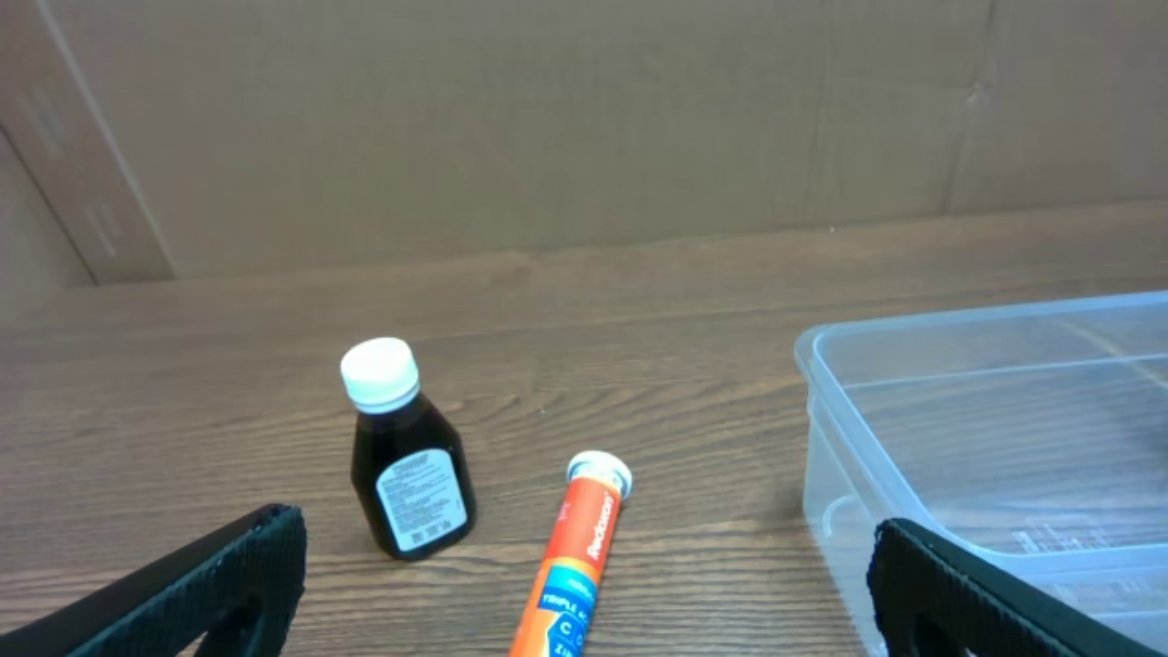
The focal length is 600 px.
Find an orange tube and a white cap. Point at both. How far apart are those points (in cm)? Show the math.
Orange tube: pixel (561, 603), depth ≈ 23.7 cm
White cap: pixel (378, 367), depth ≈ 25.2 cm
Offset across the image ≈ 12.2 cm
Depth offset = 25.2 − 23.7 = 1.5 cm
Distance = √(offset across the image² + depth offset²) = √(12.2² + 1.5²) = 12.3 cm
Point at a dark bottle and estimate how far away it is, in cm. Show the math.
Location: (411, 475)
Opposite edges: (352, 459), (459, 434)
Apparent span = √((459 − 352)² + (459 − 434)²) = 110 px
Physical span ≈ 4.8 cm
Depth = focal length × physical span ÷ apparent span = 600 × 4.8 ÷ 110 = 26.2 cm
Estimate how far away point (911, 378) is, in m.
0.277
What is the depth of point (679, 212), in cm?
59.9
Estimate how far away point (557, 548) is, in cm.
26.1
